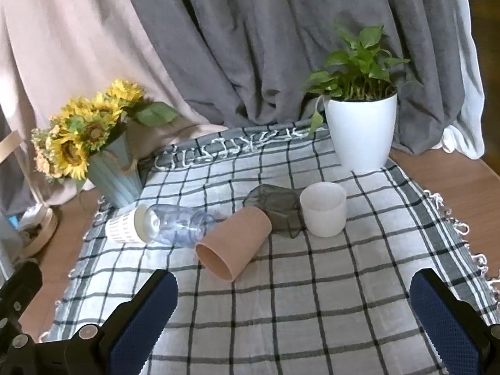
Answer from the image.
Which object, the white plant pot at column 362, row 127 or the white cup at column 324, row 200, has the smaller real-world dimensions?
white cup

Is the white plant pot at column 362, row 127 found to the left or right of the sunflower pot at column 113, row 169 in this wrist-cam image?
right

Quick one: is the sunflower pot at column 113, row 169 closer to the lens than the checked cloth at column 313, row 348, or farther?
farther

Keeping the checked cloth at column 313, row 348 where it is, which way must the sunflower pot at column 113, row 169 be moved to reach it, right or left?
right

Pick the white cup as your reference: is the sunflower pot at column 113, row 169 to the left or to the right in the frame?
left

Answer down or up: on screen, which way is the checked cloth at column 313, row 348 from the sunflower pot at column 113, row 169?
down

